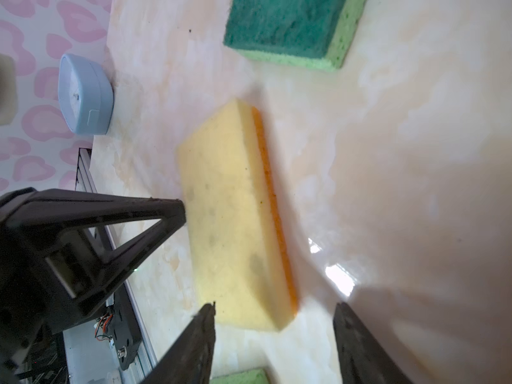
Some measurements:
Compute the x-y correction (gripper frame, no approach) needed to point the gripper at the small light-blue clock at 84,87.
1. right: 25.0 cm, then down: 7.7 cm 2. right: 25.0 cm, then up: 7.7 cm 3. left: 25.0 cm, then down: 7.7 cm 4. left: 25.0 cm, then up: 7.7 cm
4

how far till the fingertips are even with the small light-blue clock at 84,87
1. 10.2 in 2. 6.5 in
1

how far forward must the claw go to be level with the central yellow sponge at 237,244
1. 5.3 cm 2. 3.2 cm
2

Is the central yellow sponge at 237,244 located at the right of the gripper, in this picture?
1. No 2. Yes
1

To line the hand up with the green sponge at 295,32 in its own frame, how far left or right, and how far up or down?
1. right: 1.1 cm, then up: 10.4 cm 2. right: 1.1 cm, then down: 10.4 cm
1

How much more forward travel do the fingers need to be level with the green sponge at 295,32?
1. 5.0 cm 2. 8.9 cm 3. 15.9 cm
1

